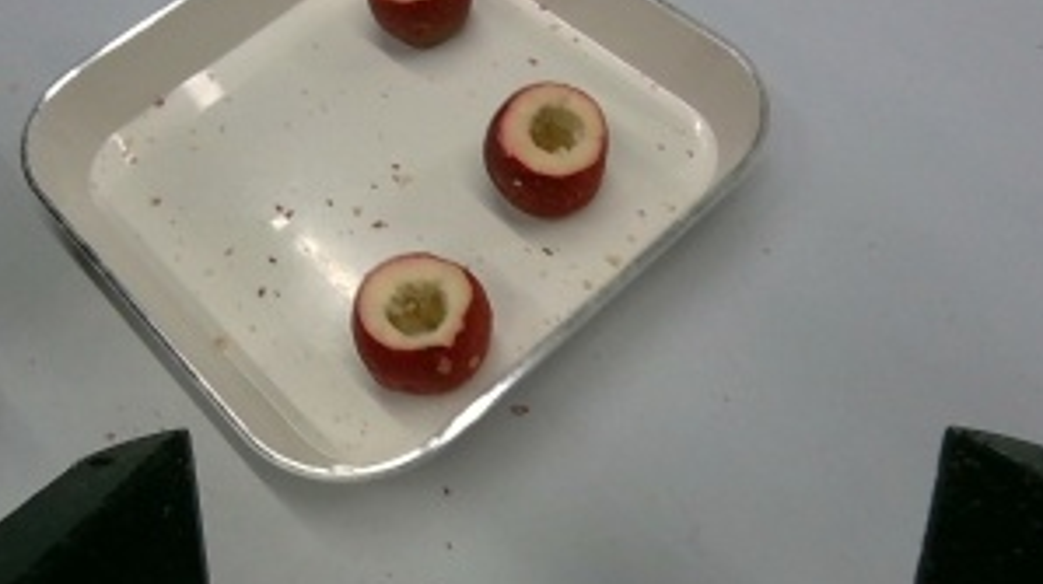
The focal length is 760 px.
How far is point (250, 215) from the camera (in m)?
0.199
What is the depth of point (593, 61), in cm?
21.0
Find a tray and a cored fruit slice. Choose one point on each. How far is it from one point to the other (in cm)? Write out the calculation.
Tray: at (250, 148), depth ≈ 20.8 cm
Cored fruit slice: at (421, 312), depth ≈ 16.6 cm
Difference across the image ≈ 7.1 cm
Depth difference = 20.8 − 16.6 = 4.2 cm
Distance = √(difference across the image² + depth difference²) = √(7.1² + 4.2²) = 8.2 cm
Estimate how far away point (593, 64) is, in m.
0.210
